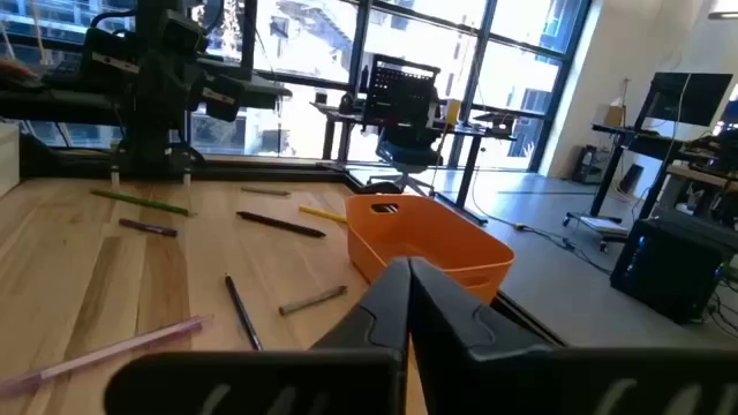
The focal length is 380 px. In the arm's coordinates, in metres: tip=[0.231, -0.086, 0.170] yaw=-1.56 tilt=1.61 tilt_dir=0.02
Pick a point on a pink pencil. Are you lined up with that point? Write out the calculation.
Pink pencil: pixel (29, 380)
Spot straight below the gripper: below the image
Error right in the image ≈ -0.223 m
Error up in the image ≈ 0.108 m
Image right, in the arm's axes = (cos(yaw), sin(yaw)) = (cos(-1.56), sin(-1.56)) = (0.011, -1.000)
Image up, in the arm's axes = (-sin(yaw), cos(yaw)) = (1.000, 0.011)
Move = error right · image right + error up · image up = -0.223 · (0.011, -1.000) + 0.108 · (1.000, 0.011) = (0.106, 0.224) m
New position = tip + move = (0.231, -0.086) + (0.106, 0.224) = (0.337, 0.138) m
Length of the move = √(0.106² + 0.224²) = 0.248 m
Lined up (within 0.02 m)? 0.248 ≥ 0.02, so no
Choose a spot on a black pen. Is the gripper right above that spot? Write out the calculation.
Black pen: pixel (247, 324)
Spot straight below the gripper: below the image
Error right in the image ≈ -0.101 m
Error up in the image ≈ 0.197 m
Image right, in the arm's axes = (cos(yaw), sin(yaw)) = (cos(-1.56), sin(-1.56)) = (0.011, -1.000)
Image up, in the arm's axes = (-sin(yaw), cos(yaw)) = (1.000, 0.011)
Move = error right · image right + error up · image up = -0.101 · (0.011, -1.000) + 0.197 · (1.000, 0.011) = (0.196, 0.103) m
New position = tip + move = (0.231, -0.086) + (0.196, 0.103) = (0.427, 0.017) m
Length of the move = √(0.196² + 0.103²) = 0.221 m
Lined up (within 0.02 m)? 0.221 ≥ 0.02, so no
